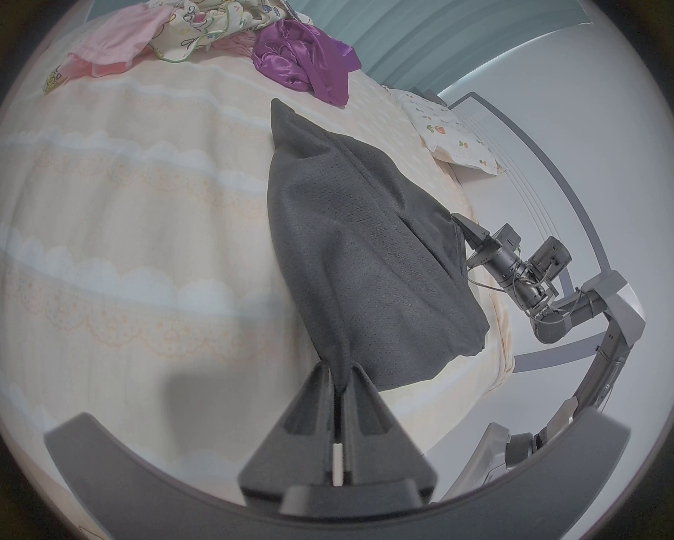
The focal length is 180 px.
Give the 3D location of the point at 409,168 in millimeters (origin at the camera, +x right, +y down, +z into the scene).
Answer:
(147, -204, 324)

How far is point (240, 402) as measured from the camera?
65mm

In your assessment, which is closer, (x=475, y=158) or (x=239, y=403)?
(x=239, y=403)

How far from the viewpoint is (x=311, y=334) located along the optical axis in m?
0.092

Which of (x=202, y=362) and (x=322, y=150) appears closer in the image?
(x=202, y=362)

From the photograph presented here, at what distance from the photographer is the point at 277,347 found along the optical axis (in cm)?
8.5

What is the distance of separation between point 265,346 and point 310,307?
3.0cm

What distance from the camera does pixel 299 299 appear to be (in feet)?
0.304

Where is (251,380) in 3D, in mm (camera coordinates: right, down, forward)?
(-39, 51, 72)

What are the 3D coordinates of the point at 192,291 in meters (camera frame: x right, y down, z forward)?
(-0.066, 0.010, 0.069)

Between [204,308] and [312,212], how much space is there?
0.253ft

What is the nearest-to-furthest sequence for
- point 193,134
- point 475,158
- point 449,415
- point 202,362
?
point 202,362
point 193,134
point 449,415
point 475,158

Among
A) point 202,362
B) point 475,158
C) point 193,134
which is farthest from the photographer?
point 475,158

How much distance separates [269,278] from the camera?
3.77 inches

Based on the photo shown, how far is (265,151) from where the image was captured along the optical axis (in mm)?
121

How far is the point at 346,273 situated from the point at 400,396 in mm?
109

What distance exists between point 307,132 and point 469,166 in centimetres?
81.3

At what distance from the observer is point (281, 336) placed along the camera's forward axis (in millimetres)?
89

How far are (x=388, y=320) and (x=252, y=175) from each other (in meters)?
0.134

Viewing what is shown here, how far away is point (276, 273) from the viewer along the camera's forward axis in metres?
0.099

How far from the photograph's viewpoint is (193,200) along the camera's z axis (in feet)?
0.263

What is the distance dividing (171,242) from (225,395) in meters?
0.075
